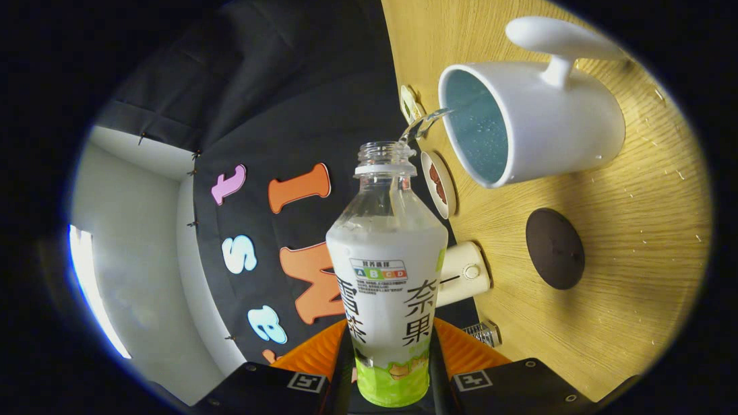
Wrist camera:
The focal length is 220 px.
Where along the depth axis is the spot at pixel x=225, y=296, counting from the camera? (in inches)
34.4 in.
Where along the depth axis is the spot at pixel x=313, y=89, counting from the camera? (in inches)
37.3 in.
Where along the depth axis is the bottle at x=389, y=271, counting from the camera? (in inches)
3.2 in.
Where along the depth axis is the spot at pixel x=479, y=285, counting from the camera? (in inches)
13.5 in.
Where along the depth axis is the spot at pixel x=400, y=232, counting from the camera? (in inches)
3.2 in.
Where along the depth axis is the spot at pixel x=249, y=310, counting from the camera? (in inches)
31.8 in.
